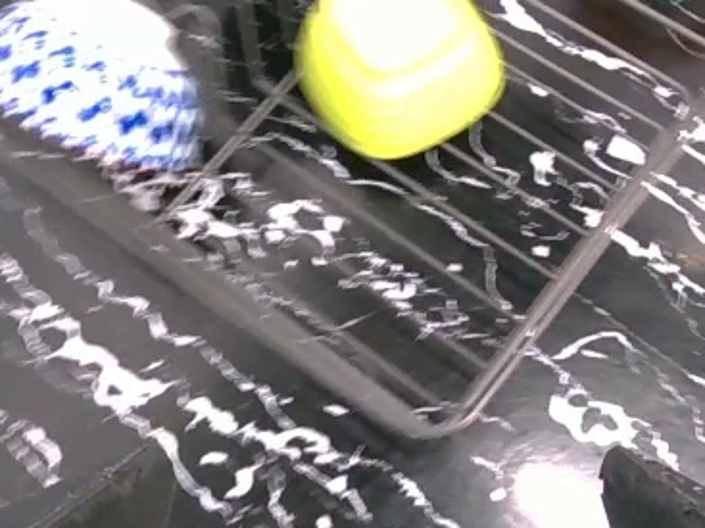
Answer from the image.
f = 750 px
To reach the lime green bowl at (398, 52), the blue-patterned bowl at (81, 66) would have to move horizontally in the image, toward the right.
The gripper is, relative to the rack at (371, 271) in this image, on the right.
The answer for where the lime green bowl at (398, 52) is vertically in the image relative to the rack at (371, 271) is up.
